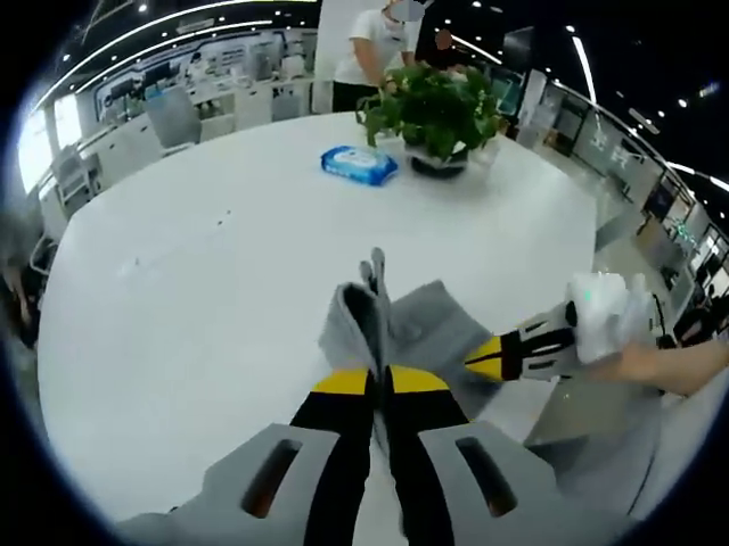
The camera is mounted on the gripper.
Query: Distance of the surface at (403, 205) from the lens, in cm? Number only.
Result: 49.9
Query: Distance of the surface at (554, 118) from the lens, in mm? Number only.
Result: 3564
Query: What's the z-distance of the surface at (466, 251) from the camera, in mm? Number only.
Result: 427
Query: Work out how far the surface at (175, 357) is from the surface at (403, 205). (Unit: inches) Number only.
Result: 19.4
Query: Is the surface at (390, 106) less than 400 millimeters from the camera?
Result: no
